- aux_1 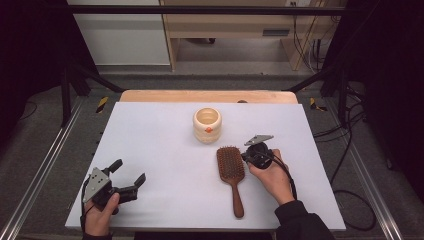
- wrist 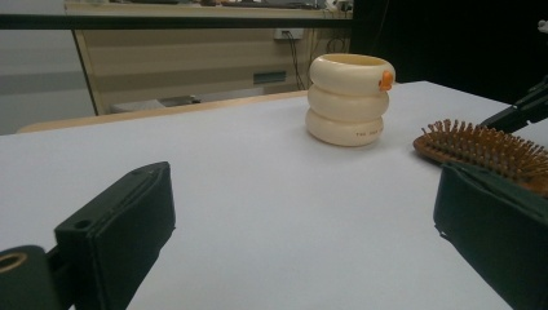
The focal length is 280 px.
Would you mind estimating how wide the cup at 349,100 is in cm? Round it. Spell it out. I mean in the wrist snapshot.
ten centimetres
